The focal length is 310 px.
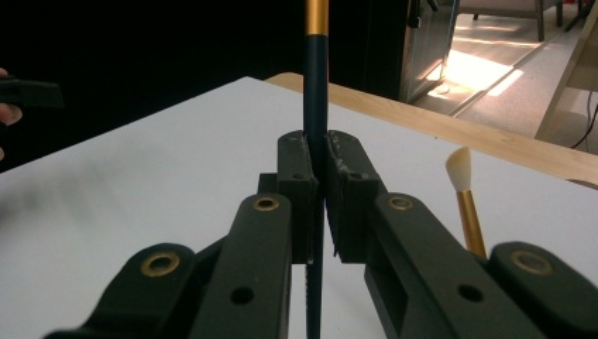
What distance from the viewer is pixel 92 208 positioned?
341 millimetres

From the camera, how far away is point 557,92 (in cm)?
121.0

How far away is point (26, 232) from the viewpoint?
0.321m

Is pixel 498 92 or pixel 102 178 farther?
pixel 498 92

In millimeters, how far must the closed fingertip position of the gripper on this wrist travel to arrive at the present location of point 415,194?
226

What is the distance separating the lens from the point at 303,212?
7.8 cm

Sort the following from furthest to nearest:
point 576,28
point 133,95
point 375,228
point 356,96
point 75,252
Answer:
1. point 576,28
2. point 133,95
3. point 356,96
4. point 75,252
5. point 375,228

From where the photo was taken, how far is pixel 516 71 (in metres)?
2.104

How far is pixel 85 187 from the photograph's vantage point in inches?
14.68

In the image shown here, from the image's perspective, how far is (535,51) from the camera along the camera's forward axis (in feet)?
7.767

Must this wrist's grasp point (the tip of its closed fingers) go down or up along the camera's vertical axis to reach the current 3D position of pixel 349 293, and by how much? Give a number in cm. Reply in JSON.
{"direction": "down", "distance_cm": 8.7}

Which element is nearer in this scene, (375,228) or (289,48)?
(375,228)

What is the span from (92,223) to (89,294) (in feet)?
0.304

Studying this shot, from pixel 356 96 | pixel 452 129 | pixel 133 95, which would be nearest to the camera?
pixel 452 129

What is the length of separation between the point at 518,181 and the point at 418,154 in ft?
0.333

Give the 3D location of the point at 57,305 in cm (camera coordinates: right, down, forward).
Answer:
(-19.6, 11.1, 24.8)

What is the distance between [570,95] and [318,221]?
5.407 ft

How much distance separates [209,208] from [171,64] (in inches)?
38.69

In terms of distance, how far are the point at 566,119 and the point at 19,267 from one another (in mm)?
2066

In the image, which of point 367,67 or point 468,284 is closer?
point 468,284

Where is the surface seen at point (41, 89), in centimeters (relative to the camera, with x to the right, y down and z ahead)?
(-25.8, -8.0, 30.5)

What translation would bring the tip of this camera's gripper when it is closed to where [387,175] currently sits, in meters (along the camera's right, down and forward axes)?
(0.088, 0.001, 0.224)

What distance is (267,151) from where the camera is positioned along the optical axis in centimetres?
39.6

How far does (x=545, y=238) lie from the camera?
25.3 cm

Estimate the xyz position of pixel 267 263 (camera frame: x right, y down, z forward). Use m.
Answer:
(-0.006, 0.017, 0.056)

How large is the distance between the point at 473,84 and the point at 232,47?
1612 mm

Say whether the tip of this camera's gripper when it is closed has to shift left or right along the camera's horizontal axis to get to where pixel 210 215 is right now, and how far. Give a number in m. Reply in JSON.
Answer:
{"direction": "left", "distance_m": 0.098}
